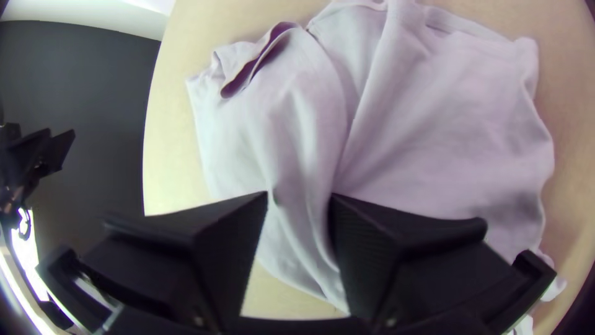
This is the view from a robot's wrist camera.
### Who's farther from the camera here, the spot at x=313, y=15 or the spot at x=384, y=37?
the spot at x=313, y=15

### The spot at x=465, y=144 vs the spot at x=143, y=36: is the first one farther from the camera?
no

### please estimate depth for the spot at x=269, y=25
approximately 206 millimetres

### Which has the larger depth value, the spot at x=367, y=147 or the spot at x=230, y=30?
the spot at x=230, y=30

### Distance between the spot at x=367, y=147 and the spot at x=384, y=37 please
approximately 66 millimetres

### From the spot at x=143, y=36, how far is the spot at x=313, y=15?
approximately 1459 millimetres

